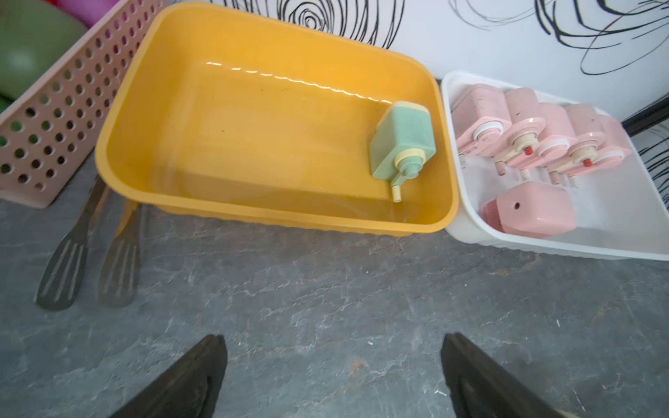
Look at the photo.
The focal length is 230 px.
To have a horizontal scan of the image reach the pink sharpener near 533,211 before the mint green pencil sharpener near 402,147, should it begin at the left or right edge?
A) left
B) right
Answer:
B
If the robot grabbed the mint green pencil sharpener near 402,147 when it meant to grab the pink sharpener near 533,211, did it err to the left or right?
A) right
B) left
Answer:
B
